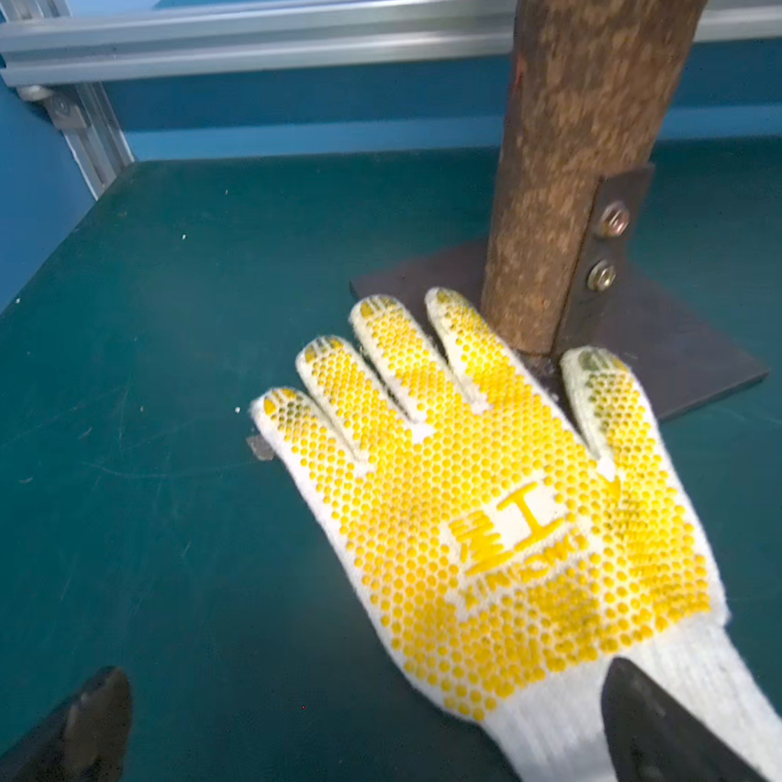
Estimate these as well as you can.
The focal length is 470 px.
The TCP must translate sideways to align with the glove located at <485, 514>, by 4.1cm to the right.
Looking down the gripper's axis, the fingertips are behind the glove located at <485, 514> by 6.5cm.
